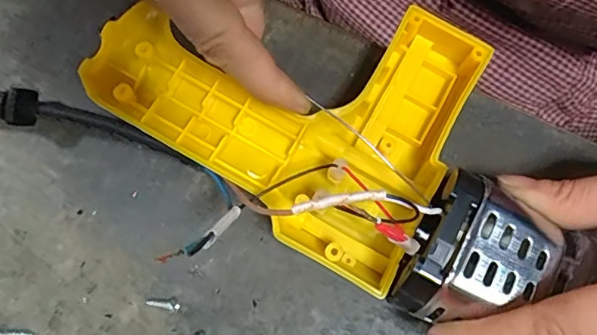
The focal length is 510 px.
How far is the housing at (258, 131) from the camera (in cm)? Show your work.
Endpoints: (108, 21), (431, 197)
True span ≈ 16.2 cm
Span in pixels = √((431 − 108)² + (197 − 21)²) = 368 px
Depth = focal length × true span / span in pixels = 510 × 16.2 / 368 = 22.5 cm
